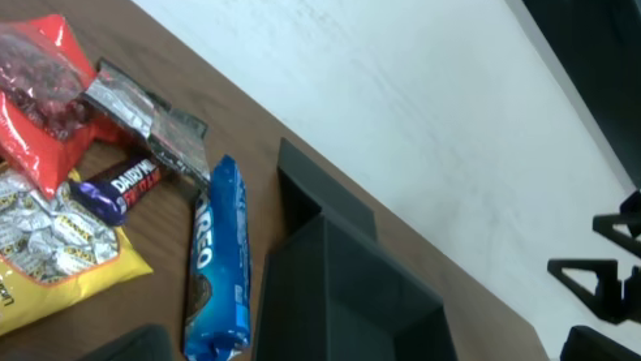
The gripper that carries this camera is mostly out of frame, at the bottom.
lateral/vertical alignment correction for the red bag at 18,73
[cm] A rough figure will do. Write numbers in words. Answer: left twenty-one centimetres and up three centimetres
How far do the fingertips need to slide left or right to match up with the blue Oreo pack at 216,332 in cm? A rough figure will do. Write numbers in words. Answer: left ten centimetres
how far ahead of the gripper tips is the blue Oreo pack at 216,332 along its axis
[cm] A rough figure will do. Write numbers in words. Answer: fourteen centimetres
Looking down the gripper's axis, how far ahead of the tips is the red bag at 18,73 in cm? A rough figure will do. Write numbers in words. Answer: nineteen centimetres
